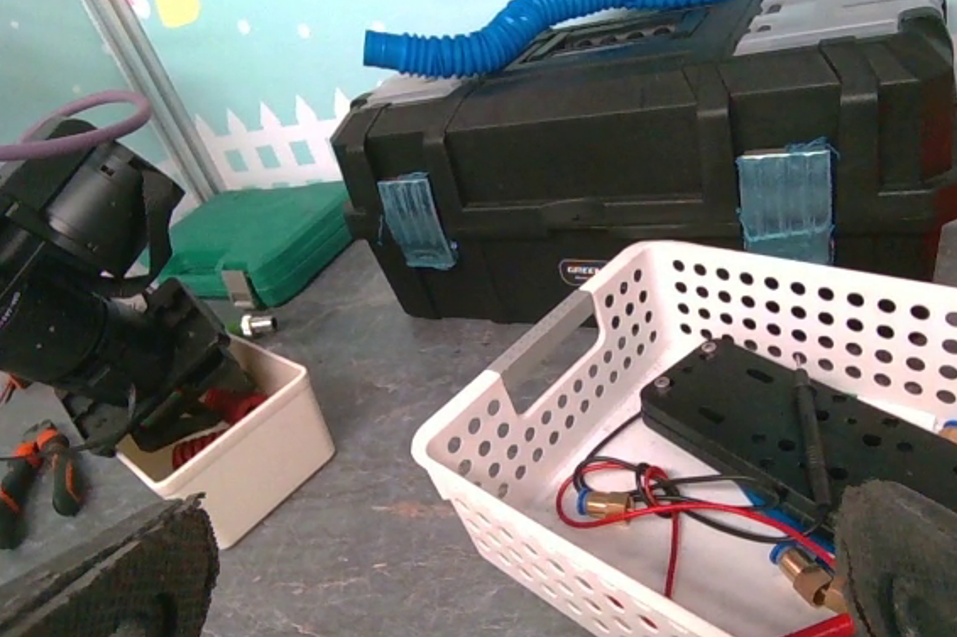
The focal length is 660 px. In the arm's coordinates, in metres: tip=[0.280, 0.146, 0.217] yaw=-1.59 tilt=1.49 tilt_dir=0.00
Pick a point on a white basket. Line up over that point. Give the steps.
White basket: pixel (939, 352)
Spot straight below the gripper: below the picture
Offset right in the picture ≈ 0.173 m
Offset up in the picture ≈ 0.196 m
Picture right, in the arm's axes = (cos(yaw), sin(yaw)) = (cos(-1.59), sin(-1.59)) = (-0.019, -1.000)
Picture up, in the arm's axes = (-sin(yaw), cos(yaw)) = (1.000, -0.019)
Move = offset right * picture right + offset up * picture up = 0.173 * (-0.019, -1.000) + 0.196 * (1.000, -0.019) = (0.193, -0.177) m
New position = tip + move = (0.280, 0.146) + (0.193, -0.177) = (0.473, -0.031) m
Distance to move = sqrt(0.193^2 + (-0.177)^2) = 0.262 m
Lined up to begin with (within 0.02 m)? 0.262 >= 0.02, so no
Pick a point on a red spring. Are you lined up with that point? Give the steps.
Red spring: pixel (229, 408)
Spot straight below the gripper: below the picture
Offset right in the picture ≈ -0.228 m
Offset up in the picture ≈ 0.256 m
Picture right, in the arm's axes = (cos(yaw), sin(yaw)) = (cos(-1.59), sin(-1.59)) = (-0.019, -1.000)
Picture up, in the arm's axes = (-sin(yaw), cos(yaw)) = (1.000, -0.019)
Move = offset right * picture right + offset up * picture up = -0.228 * (-0.019, -1.000) + 0.256 * (1.000, -0.019) = (0.260, 0.223) m
New position = tip + move = (0.280, 0.146) + (0.260, 0.223) = (0.540, 0.369) m
Distance to move = sqrt(0.260^2 + 0.223^2) = 0.343 m
Lined up (within 0.02 m)? 0.343 >= 0.02, so no
